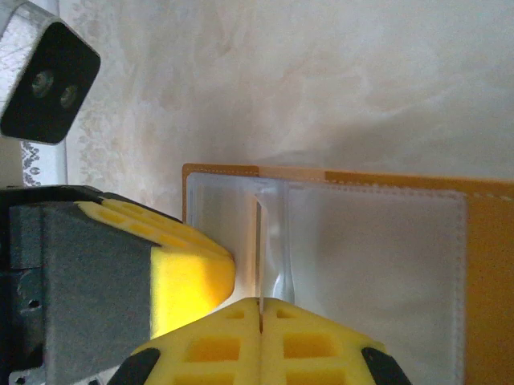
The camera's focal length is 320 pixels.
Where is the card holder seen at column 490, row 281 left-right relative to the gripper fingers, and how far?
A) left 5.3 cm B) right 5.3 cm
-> B)
